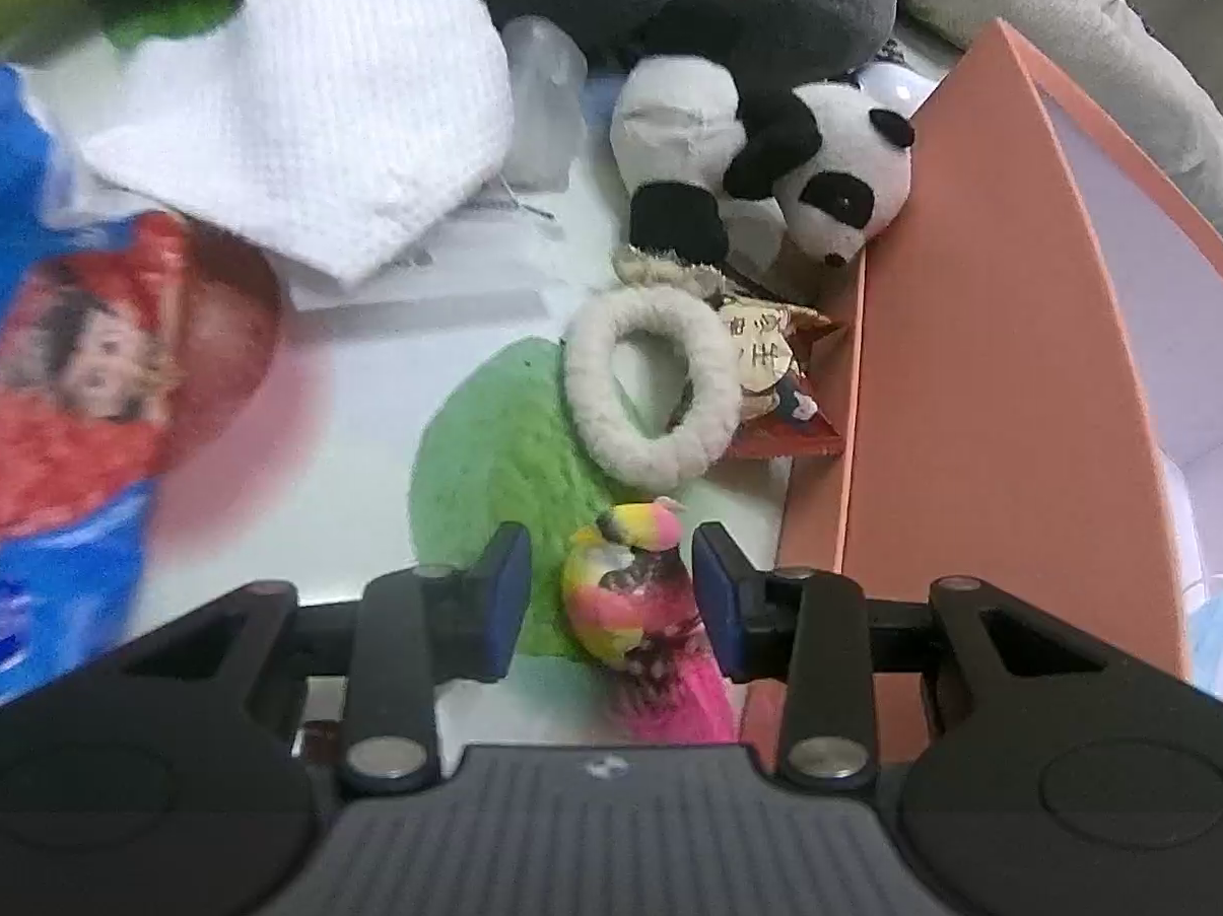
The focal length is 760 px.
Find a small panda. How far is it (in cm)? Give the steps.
Pixel: (690, 138)
Edges: (614, 152), (910, 183)
Size in the image = sqrt((910 - 614)^2 + (183 - 152)^2) = 298 px
Actual size ≈ 10.4 cm
Depth = focal length * actual size / size in the image = 760 * 10.4 / 298 = 26.5 cm
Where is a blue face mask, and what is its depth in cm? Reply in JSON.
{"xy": [1215, 623], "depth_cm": 23.5}
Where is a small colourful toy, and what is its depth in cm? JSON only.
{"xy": [628, 591], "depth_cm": 16.6}
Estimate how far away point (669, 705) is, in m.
0.164
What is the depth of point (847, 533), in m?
0.190
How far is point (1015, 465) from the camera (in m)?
0.142
